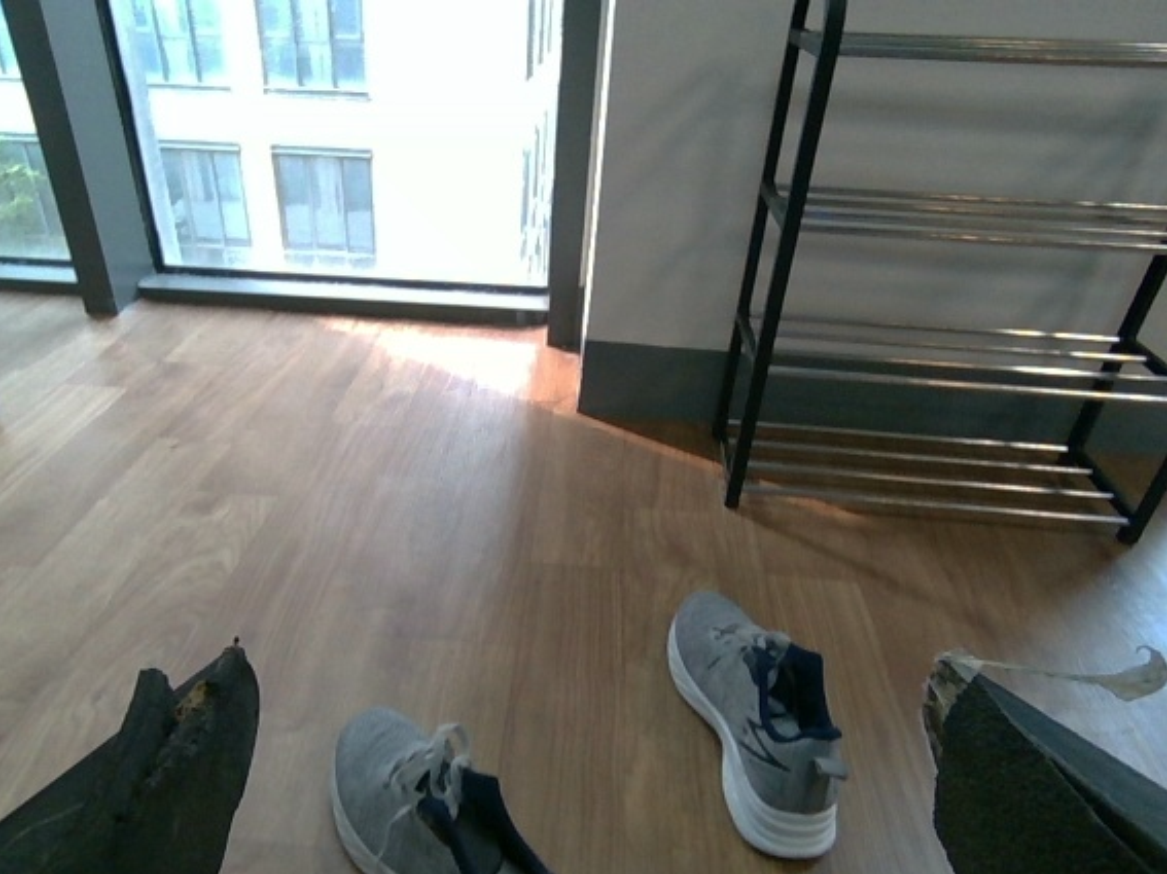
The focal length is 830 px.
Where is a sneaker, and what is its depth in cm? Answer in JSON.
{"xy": [746, 677], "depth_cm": 67.7}
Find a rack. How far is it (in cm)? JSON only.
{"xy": [1116, 371], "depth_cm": 109.4}
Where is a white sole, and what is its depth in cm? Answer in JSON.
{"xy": [783, 833], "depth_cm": 61.6}
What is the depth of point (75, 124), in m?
1.42
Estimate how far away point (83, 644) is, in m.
0.81
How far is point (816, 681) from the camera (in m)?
0.63
